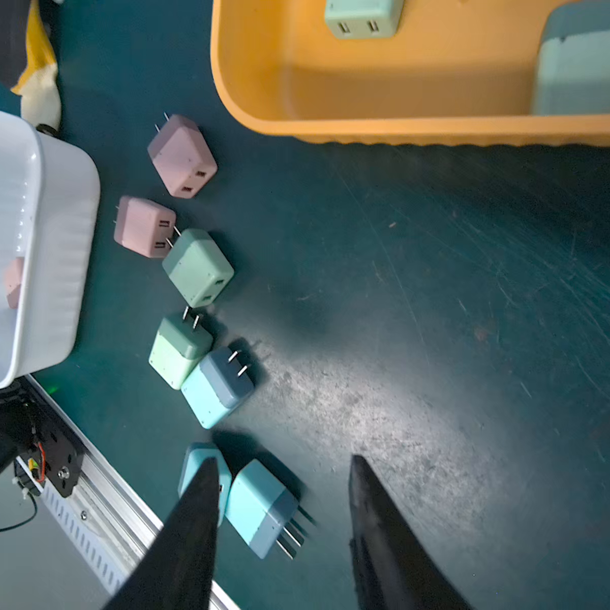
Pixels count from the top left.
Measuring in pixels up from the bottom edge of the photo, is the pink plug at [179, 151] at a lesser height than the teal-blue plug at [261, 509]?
No

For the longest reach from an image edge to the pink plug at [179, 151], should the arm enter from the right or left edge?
Right

